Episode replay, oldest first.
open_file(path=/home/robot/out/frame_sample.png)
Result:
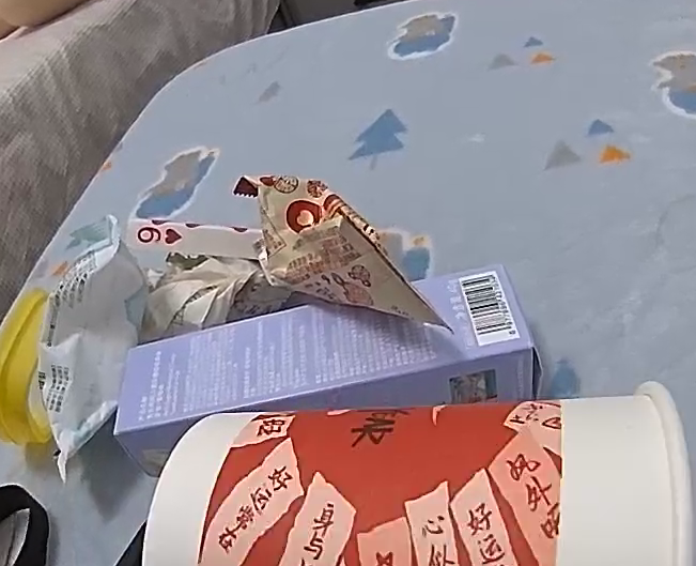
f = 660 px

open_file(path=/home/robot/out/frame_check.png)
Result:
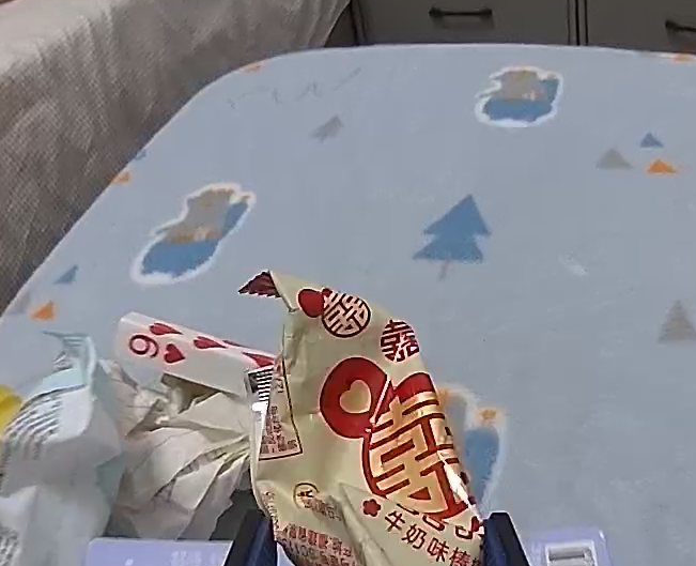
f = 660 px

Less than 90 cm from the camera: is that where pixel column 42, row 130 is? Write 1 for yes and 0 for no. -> 1
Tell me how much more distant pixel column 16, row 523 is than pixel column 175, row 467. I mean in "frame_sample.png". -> Approximately 14.4 cm.
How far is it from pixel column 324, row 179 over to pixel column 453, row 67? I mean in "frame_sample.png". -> I'd say 14.0 cm.
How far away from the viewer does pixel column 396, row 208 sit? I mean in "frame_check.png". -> Pixel column 396, row 208 sits about 34.6 cm away.
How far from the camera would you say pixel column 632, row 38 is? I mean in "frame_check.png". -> It's roughly 114.6 cm from the lens.
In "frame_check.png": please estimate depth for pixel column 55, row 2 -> About 80.3 cm.
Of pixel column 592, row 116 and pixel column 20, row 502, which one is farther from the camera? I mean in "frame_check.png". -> Pixel column 592, row 116.
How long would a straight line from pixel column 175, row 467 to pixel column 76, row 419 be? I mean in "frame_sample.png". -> approx 17.0 cm
